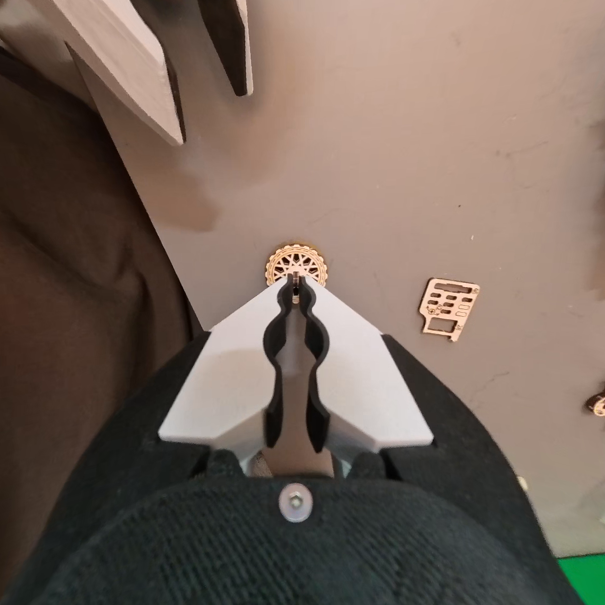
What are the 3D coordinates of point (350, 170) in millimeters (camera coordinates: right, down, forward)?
(24, -65, 143)

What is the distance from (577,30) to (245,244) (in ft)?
0.550

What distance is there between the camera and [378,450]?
0.063 metres

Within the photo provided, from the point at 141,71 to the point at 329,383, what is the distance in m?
0.101

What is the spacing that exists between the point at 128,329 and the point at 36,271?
0.178 ft

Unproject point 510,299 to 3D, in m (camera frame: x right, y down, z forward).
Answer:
(0.120, -0.002, 0.168)

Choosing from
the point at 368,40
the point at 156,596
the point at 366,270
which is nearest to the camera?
the point at 156,596

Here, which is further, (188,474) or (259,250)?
(259,250)

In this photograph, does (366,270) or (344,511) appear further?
(366,270)

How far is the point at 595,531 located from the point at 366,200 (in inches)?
13.89

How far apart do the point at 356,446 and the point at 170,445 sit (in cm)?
4.2

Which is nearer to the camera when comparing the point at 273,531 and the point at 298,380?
the point at 273,531

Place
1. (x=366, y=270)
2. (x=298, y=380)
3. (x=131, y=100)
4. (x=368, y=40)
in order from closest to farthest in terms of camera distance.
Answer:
(x=131, y=100)
(x=368, y=40)
(x=366, y=270)
(x=298, y=380)

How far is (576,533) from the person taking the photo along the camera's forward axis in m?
0.257

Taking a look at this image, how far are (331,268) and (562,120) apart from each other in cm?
12.2

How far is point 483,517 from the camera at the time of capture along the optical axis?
0.171 ft

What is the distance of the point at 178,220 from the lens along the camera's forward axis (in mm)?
155

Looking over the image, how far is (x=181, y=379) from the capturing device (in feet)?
0.254

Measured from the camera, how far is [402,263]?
16.2cm

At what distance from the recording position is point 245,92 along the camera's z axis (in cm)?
11.6

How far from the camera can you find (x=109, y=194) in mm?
169

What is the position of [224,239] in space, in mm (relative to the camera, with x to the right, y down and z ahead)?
(-43, -36, 159)

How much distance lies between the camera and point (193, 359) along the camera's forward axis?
84mm
